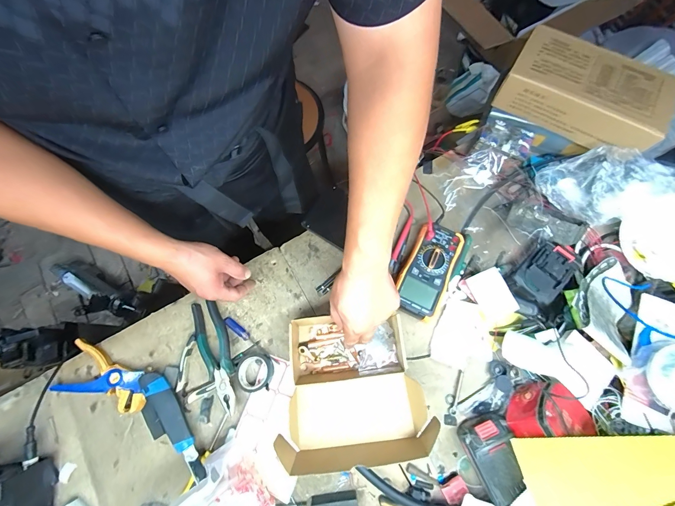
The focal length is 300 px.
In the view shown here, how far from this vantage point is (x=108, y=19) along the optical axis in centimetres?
19.8

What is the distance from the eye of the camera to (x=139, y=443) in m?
0.511

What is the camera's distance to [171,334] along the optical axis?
0.558m

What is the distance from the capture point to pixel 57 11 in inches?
7.10

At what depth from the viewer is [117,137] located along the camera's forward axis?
0.294 m

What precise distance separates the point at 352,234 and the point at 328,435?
0.308 m

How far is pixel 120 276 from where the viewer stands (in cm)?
133.0

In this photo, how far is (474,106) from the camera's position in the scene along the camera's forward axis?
3.996 ft

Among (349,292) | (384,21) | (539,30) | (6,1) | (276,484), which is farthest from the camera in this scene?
(539,30)

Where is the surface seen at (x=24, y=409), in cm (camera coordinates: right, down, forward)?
(-54.5, 27.2, 53.0)

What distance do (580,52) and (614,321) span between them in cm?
46.3

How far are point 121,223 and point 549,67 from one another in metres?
0.712

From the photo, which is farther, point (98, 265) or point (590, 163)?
point (98, 265)

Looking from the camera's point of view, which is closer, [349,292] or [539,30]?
[349,292]

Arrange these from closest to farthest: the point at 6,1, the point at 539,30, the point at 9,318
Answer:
the point at 6,1 → the point at 539,30 → the point at 9,318

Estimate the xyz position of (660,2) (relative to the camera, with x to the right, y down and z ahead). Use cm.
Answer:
(140.4, -108.9, 132.3)

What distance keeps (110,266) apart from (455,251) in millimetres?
1470

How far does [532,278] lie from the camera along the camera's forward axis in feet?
1.712

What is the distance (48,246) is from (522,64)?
1.862m

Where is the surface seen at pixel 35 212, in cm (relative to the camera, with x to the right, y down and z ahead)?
(-32.0, -4.3, 32.3)

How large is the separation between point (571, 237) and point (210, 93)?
0.553 m

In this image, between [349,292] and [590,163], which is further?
[590,163]

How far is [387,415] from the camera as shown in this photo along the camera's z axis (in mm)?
460
